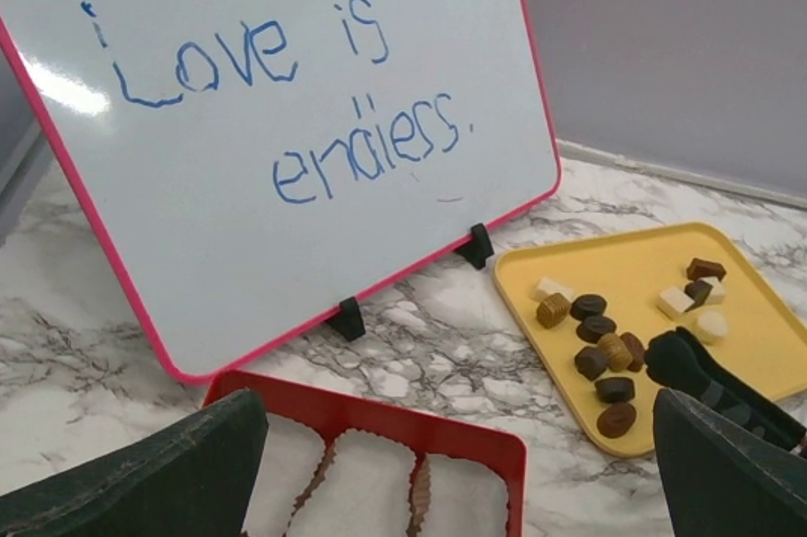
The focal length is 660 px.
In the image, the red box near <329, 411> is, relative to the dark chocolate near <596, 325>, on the left.
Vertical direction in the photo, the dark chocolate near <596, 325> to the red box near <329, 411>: down.
